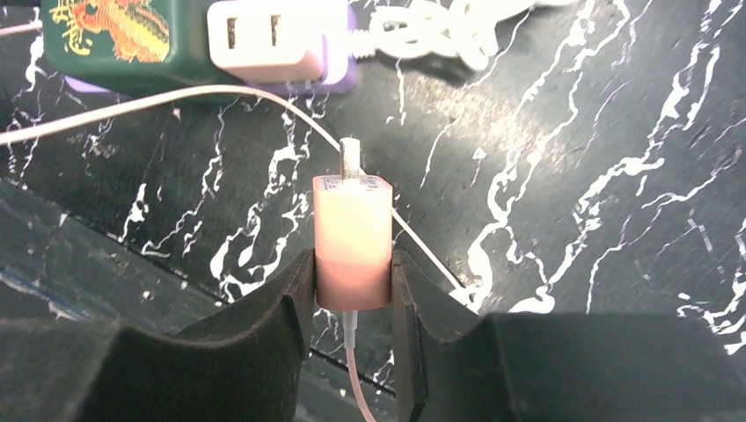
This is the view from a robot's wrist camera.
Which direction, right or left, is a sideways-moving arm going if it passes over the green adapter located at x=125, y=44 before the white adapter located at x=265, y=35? right
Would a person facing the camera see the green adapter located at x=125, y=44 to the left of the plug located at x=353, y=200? no
